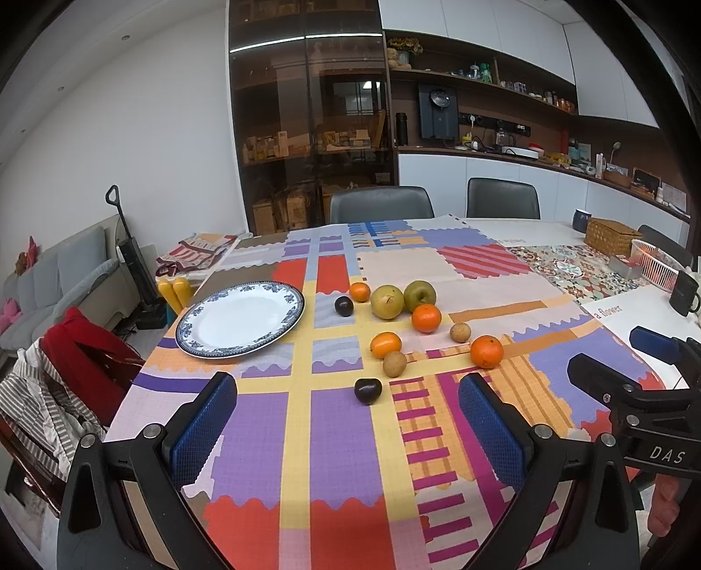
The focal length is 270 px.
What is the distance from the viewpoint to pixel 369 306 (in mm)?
426

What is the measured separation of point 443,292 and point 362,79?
1.43 m

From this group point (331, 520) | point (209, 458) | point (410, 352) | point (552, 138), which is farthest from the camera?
point (552, 138)

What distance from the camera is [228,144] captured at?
1422mm

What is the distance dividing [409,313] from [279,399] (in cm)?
22.7

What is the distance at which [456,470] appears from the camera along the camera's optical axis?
0.613 feet

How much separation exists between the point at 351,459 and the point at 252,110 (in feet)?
5.31

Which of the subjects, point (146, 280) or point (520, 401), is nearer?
point (520, 401)

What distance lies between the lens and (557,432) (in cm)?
18.8

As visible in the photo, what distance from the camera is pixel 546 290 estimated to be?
1.374 ft

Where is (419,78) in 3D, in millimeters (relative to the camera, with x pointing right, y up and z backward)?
(441, 1354, -1204)

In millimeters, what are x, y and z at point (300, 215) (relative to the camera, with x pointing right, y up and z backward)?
(-275, 489, -1516)

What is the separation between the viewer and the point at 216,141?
54.95 inches

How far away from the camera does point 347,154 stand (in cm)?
135.0

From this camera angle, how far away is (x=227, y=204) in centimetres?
162.4

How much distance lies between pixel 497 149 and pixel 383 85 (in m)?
0.90

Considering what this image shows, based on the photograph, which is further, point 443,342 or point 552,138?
point 552,138
